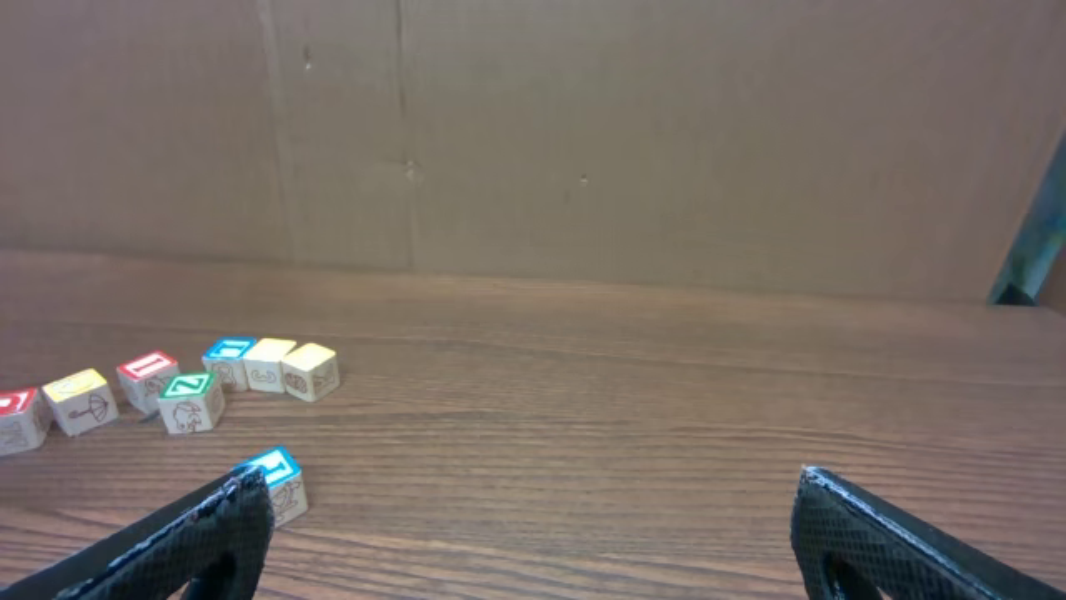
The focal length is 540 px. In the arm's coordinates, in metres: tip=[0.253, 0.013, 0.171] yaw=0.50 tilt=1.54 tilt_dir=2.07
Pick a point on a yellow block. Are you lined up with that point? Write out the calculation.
Yellow block: at (87, 380)
Where the gripper would land, going straight down: below the image
Error right in the image ~ -0.307 m
Error up in the image ~ 0.239 m
Image right, in the arm's axes = (cos(yaw), sin(yaw)) = (cos(0.50), sin(0.50)) = (0.878, 0.479)
Image up, in the arm's axes = (-sin(yaw), cos(yaw)) = (-0.479, 0.878)
Move = error right * image right + error up * image up = -0.307 * (0.878, 0.479) + 0.239 * (-0.479, 0.878) = (-0.384, 0.063) m
Goal = tip + move = (0.253, 0.013) + (-0.384, 0.063) = (-0.131, 0.076) m
Distance to move = sqrt((-0.384)**2 + 0.063**2) = 0.389 m
Lined up (within 0.02 m)? 0.389 >= 0.02, so no
